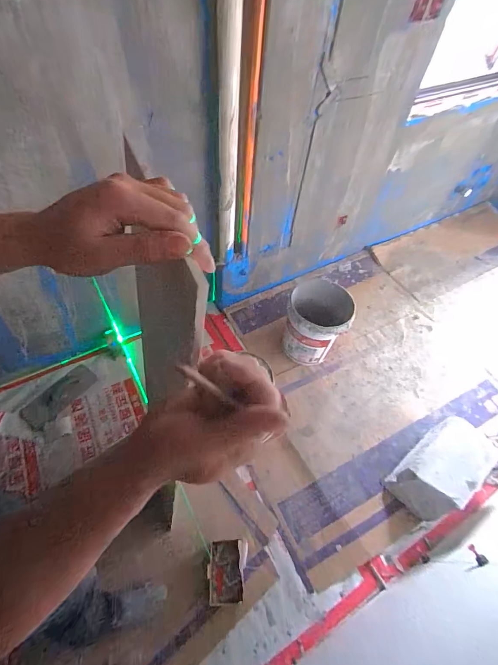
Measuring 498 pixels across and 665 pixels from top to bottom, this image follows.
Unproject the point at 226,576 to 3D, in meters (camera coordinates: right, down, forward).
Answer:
(-0.088, 0.917, 1.206)

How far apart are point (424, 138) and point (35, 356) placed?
2.439 metres

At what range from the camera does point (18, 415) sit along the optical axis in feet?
4.957

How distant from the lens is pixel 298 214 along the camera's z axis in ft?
5.566

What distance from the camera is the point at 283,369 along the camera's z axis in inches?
67.72

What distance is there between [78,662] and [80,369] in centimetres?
116.7

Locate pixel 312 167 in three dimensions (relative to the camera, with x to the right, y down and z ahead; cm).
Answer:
(29.1, -77.7, 148.8)

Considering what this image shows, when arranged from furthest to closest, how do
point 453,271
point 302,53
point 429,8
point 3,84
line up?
point 453,271
point 429,8
point 302,53
point 3,84

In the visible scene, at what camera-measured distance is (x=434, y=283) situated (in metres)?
2.261

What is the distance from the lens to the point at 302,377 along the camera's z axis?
172.5cm

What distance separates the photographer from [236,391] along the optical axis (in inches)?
10.46

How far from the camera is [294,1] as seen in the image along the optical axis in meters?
0.931

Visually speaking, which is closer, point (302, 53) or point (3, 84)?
point (3, 84)

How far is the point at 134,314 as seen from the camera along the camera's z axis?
5.909ft

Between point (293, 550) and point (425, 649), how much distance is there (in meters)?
0.472

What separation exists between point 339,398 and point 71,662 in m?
1.494

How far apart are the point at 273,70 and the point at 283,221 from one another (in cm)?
66.1

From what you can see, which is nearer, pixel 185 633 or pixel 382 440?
pixel 185 633

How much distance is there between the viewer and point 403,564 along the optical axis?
4.142 ft

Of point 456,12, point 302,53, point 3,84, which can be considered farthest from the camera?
point 456,12

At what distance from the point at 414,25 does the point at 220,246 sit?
45.22 inches

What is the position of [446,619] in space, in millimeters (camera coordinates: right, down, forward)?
(626, 911, 1058)

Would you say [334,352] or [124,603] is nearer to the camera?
[124,603]
